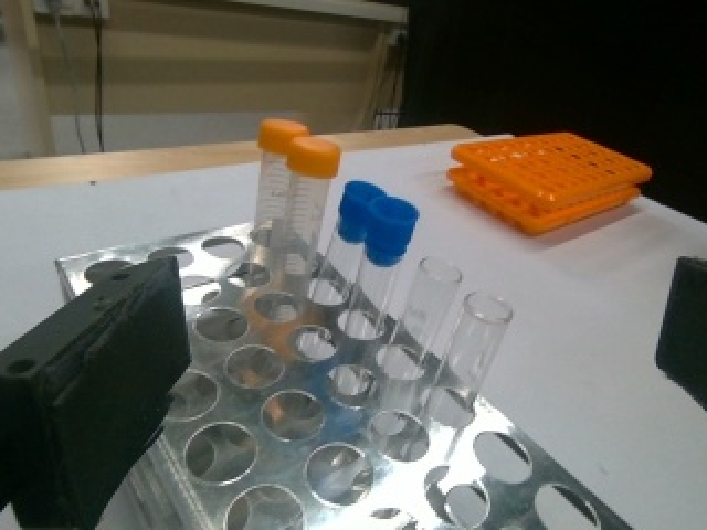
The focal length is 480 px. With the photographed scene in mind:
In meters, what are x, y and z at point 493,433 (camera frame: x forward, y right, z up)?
(0.156, 0.046, -0.056)

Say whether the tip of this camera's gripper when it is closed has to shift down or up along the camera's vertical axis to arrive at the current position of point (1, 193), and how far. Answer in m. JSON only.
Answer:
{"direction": "up", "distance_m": 0.055}

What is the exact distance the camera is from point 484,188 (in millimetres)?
476

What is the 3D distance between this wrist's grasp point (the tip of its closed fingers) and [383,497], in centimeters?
6.6

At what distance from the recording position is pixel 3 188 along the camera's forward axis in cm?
39.3

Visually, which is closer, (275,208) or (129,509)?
(129,509)

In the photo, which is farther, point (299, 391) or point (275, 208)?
point (275, 208)

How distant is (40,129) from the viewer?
4.636ft

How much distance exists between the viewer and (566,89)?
4.047 feet

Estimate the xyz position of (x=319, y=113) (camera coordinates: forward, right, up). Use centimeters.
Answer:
(189.9, -13.3, 59.8)

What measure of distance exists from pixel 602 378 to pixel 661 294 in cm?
15.9

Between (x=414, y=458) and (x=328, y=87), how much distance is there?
1.864 metres

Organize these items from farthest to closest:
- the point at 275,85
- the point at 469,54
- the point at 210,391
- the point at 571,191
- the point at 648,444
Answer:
1. the point at 275,85
2. the point at 469,54
3. the point at 571,191
4. the point at 648,444
5. the point at 210,391

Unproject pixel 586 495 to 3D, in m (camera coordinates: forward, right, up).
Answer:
(0.141, 0.070, -0.070)

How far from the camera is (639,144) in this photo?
1097 millimetres

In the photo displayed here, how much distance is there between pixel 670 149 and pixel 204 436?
1.210 m

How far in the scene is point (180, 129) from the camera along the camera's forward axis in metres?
2.153

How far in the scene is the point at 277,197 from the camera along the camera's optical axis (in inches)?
8.36

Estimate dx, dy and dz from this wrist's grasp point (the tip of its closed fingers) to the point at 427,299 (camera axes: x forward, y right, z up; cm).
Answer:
(4.7, 1.1, -0.9)

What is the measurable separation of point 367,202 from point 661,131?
1152 millimetres

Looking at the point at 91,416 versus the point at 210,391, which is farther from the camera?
the point at 210,391

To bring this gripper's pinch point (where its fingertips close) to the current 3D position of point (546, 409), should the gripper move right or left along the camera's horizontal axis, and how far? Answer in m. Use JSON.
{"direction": "right", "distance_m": 0.096}

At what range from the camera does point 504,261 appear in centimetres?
40.6

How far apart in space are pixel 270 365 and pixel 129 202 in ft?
0.889

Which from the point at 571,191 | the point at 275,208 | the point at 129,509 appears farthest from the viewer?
the point at 571,191

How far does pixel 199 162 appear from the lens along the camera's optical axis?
50.4cm

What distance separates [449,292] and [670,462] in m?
0.194
